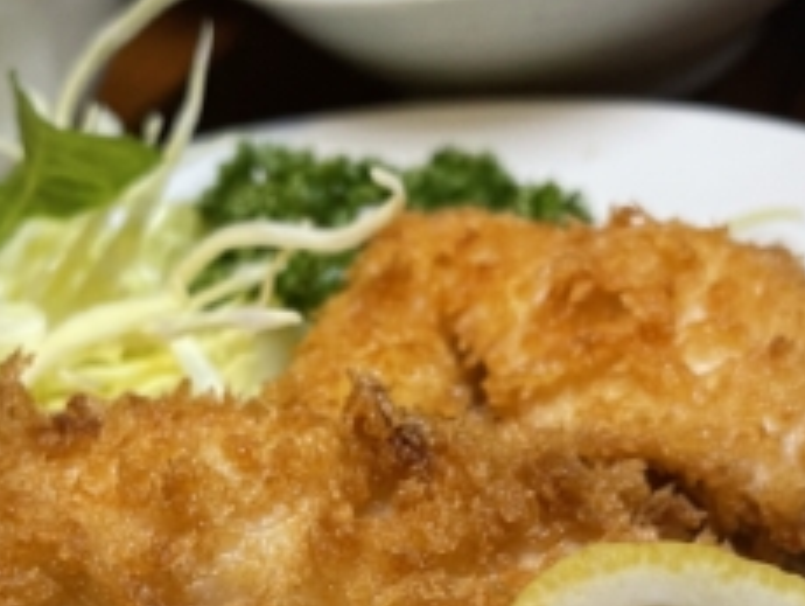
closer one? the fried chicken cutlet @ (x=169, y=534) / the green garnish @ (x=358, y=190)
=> The fried chicken cutlet
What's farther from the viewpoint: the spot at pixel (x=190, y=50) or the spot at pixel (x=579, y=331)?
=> The spot at pixel (x=190, y=50)
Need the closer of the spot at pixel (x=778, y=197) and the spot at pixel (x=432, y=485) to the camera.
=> The spot at pixel (x=432, y=485)
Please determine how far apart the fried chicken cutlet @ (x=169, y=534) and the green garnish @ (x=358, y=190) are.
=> 8.1 cm
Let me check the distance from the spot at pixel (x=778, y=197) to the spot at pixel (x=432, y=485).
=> 7.7 cm
